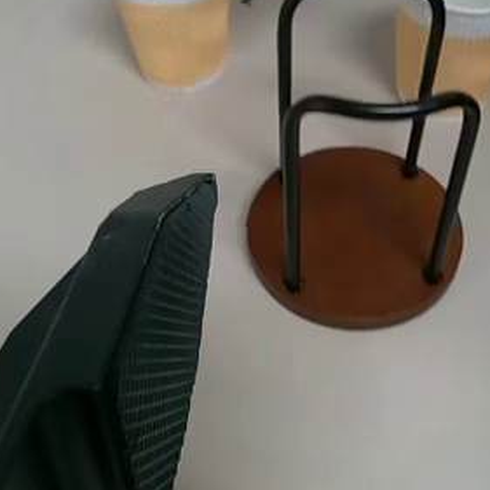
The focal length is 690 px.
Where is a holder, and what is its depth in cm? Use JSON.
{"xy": [367, 208], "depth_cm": 34.5}
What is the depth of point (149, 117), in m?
0.40
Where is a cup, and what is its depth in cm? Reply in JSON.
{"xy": [173, 4], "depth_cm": 36.1}
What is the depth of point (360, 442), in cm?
27.5
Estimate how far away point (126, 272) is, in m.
0.07
